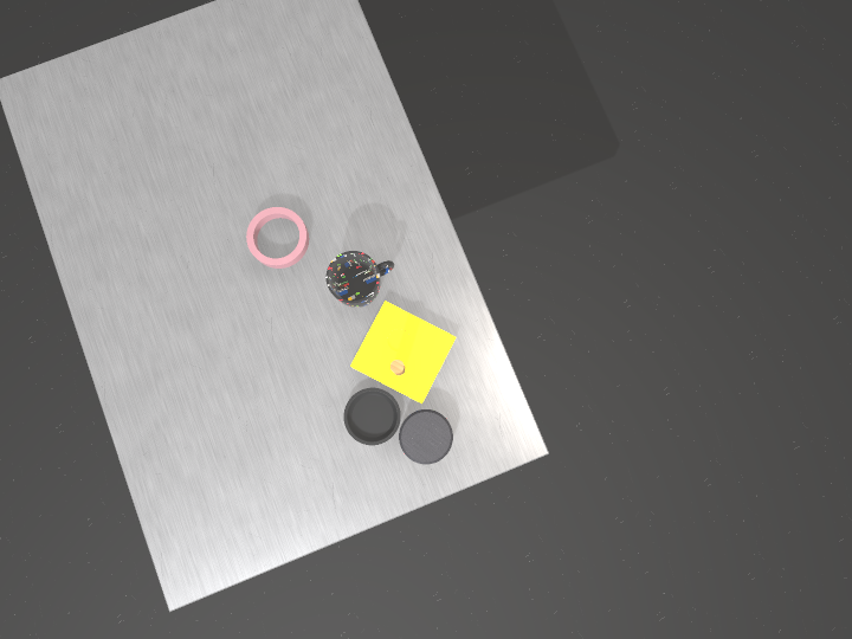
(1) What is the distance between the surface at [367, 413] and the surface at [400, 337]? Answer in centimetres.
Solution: 13.3
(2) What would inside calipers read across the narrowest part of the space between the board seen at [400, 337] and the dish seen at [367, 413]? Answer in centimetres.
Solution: 0.8
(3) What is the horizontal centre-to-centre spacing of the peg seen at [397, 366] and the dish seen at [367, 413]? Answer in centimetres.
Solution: 8.6
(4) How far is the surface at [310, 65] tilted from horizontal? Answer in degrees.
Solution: 0
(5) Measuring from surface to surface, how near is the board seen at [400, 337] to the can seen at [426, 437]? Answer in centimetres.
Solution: 0.9
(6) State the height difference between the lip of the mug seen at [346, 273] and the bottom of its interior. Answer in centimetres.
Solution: 7.0
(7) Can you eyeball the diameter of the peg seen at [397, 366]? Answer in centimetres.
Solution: 2.1
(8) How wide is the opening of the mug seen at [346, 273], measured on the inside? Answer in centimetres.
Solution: 7.5
